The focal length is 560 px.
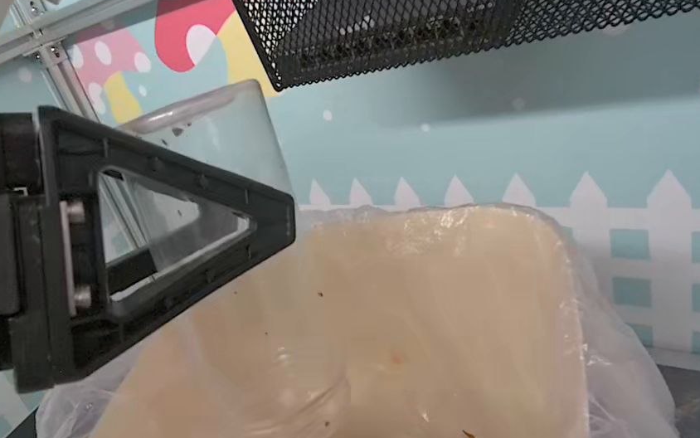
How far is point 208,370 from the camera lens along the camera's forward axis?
12.08 inches

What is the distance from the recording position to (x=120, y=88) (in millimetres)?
778

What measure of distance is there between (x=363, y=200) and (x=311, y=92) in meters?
0.14

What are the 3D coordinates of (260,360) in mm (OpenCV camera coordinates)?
(-57, 83, 342)

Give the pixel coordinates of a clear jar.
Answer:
(268, 305)

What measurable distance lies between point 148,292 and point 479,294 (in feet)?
0.70

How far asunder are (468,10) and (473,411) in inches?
8.96

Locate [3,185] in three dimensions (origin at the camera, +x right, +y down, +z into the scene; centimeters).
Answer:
(-9.0, -0.8, 13.5)

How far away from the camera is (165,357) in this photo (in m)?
0.28

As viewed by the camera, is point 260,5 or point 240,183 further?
point 260,5

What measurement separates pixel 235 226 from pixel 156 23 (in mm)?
589

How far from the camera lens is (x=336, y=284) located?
35.2cm

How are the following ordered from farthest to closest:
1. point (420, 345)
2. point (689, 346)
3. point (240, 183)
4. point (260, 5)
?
point (689, 346)
point (260, 5)
point (420, 345)
point (240, 183)

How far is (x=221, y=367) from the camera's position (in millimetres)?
317

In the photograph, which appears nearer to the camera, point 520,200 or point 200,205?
point 200,205

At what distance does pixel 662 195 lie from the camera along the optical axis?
520 mm

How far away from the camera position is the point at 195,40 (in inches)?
26.35

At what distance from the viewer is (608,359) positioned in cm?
20.4
